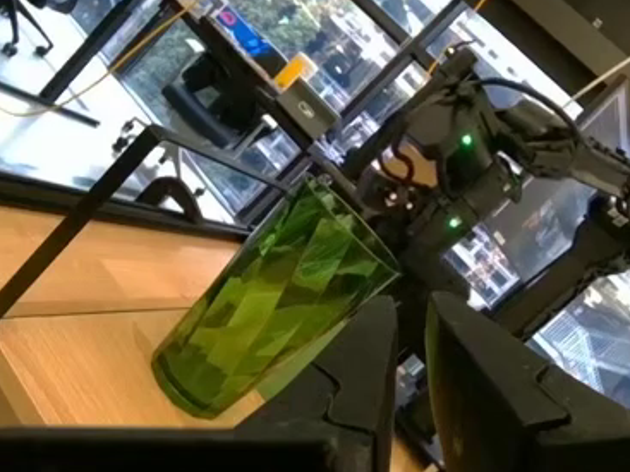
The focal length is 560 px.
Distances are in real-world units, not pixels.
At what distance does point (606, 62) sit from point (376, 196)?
324.9 cm

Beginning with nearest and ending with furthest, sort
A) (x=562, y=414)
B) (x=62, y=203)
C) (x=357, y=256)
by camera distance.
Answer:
(x=562, y=414) → (x=357, y=256) → (x=62, y=203)

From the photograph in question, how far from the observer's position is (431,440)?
761 mm

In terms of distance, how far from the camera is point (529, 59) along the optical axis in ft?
10.819

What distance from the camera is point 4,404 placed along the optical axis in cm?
31.5

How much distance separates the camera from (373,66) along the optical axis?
138.69 inches

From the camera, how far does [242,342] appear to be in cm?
35.3

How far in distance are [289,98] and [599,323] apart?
236.7 cm

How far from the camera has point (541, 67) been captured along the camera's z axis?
328.0 cm

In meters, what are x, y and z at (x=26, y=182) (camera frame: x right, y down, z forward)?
(-0.226, -0.042, 0.448)

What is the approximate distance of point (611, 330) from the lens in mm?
3253

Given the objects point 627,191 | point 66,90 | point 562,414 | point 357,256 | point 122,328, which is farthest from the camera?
point 66,90

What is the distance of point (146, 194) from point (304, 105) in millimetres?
1611

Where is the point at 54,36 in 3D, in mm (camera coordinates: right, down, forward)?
(-1656, -1269, 3607)

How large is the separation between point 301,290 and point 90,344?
0.429 feet

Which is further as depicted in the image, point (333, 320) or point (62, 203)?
point (62, 203)

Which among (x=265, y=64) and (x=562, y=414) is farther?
(x=265, y=64)

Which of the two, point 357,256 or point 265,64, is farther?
point 265,64

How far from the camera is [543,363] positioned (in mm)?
74

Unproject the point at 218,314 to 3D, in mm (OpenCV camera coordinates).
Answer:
(-60, 50, 357)

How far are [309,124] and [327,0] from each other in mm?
1763

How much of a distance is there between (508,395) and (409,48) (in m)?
3.651

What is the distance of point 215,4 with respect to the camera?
2350 millimetres
